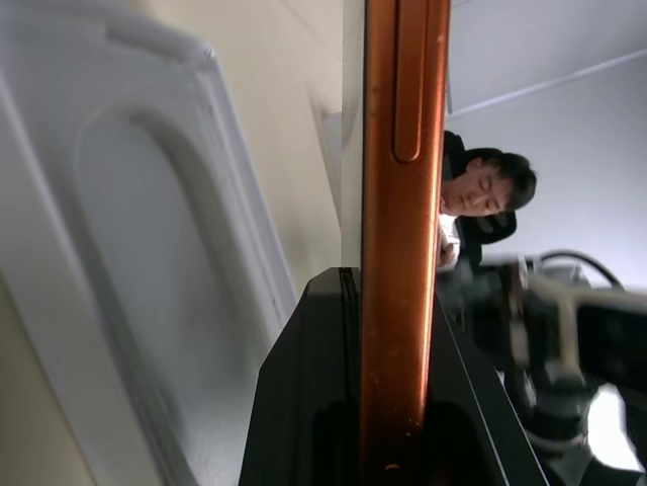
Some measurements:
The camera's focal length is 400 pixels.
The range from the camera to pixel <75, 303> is 9 cm.
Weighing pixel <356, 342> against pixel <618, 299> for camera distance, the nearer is pixel <356, 342>.
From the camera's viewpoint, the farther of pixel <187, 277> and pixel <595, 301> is pixel <595, 301>.
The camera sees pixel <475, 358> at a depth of 7 cm.
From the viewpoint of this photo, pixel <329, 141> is 37 cm away.
